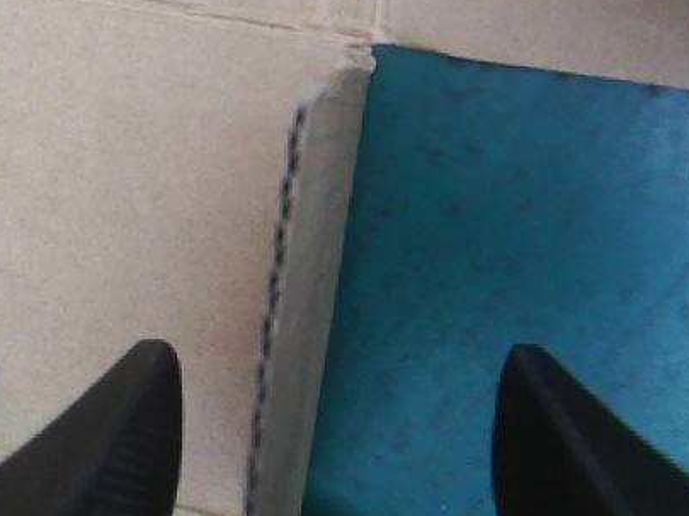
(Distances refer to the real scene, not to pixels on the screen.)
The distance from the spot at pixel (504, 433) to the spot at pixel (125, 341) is 9.6 centimetres.
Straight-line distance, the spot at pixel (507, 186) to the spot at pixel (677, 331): 4.0 centimetres.
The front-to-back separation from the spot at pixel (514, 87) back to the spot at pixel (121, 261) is 2.6 centimetres.
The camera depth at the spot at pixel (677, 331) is 15.7 centimetres.
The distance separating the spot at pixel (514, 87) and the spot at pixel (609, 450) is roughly 7.9 centimetres.
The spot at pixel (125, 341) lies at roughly 18.3 centimetres from the camera.
